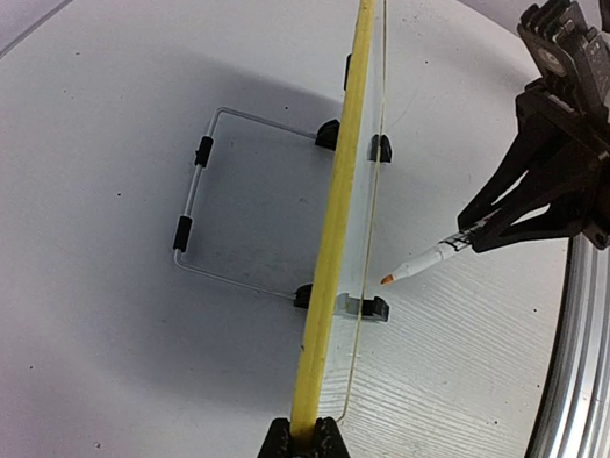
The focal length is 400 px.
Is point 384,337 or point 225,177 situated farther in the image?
point 225,177

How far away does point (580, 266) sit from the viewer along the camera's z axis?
0.374m

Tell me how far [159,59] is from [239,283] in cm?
26.5

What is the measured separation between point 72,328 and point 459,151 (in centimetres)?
41.2

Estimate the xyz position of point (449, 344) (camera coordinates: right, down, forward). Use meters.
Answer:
(0.124, 0.099, 0.315)

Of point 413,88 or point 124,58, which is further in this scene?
point 413,88

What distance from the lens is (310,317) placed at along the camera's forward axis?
0.289 feet

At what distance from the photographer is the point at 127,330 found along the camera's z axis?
27.2 centimetres

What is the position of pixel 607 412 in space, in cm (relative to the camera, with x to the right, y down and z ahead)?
(31.8, 19.2, 30.1)

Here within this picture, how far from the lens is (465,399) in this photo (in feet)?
0.976

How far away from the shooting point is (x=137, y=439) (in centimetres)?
24.1

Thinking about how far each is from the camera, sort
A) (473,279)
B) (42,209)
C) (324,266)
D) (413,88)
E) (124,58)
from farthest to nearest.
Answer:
(413,88) → (124,58) → (473,279) → (42,209) → (324,266)

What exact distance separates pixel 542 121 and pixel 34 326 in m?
0.380

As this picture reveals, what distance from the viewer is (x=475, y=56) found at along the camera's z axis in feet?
1.642

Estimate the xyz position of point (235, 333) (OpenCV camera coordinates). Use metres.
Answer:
(-0.053, 0.078, 0.288)

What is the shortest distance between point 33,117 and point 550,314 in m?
0.569

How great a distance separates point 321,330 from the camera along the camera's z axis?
0.284 ft

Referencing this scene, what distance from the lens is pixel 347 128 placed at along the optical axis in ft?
0.357

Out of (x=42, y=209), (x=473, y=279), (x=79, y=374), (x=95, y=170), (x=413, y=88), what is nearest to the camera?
(x=79, y=374)

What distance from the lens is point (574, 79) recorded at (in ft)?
0.445

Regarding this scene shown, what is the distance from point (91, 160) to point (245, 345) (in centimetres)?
21.6

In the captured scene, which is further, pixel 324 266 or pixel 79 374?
pixel 79 374

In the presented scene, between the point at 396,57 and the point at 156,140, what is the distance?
0.307 m
